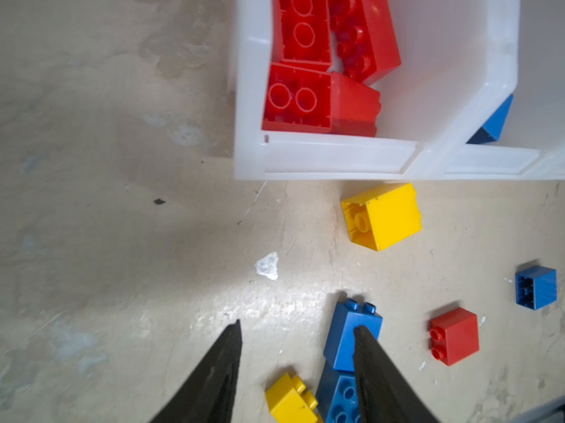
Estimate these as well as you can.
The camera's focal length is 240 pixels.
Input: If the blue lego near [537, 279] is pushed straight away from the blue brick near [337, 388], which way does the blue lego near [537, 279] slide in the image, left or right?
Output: right
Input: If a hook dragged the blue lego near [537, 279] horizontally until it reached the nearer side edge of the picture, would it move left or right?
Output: right
